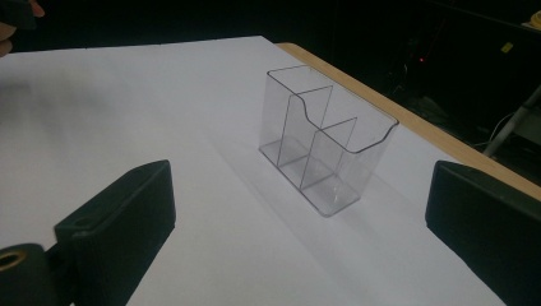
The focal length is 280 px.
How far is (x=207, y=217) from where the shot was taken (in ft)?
0.858

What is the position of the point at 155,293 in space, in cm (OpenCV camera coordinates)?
(-8.5, 10.4, 20.3)

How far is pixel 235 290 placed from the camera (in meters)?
0.213

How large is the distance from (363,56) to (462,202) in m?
1.785

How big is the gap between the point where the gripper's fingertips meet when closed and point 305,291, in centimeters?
15.1

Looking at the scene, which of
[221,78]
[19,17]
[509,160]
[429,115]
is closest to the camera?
[19,17]

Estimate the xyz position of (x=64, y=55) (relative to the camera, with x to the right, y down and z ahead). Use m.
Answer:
(-0.349, -0.165, 0.466)

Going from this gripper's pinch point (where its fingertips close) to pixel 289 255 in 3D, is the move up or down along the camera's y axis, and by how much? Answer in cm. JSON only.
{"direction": "down", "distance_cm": 8.4}

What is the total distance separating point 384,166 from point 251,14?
103.3 centimetres

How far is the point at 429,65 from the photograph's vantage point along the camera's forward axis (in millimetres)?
1937

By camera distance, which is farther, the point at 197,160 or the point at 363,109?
the point at 197,160

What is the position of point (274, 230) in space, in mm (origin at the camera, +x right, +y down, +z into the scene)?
(4, 73, 262)

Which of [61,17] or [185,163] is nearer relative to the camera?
[185,163]

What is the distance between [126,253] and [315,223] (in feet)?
0.752

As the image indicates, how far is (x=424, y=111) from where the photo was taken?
6.754 feet

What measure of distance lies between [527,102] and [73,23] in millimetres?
1883

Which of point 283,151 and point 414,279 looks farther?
point 283,151

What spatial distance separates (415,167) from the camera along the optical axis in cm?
36.9

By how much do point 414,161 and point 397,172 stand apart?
0.044m

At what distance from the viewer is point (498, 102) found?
1.411m

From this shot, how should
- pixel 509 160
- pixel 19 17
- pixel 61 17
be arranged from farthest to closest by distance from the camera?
pixel 509 160, pixel 61 17, pixel 19 17

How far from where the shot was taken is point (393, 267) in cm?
24.9

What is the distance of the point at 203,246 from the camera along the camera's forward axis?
23.7 centimetres

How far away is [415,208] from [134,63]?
1.602 feet

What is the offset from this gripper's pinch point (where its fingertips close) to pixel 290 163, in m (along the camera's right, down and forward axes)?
(0.013, 0.006, 0.190)

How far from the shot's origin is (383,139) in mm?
244

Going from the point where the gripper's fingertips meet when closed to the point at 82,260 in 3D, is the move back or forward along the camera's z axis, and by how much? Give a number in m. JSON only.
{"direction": "back", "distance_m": 0.059}
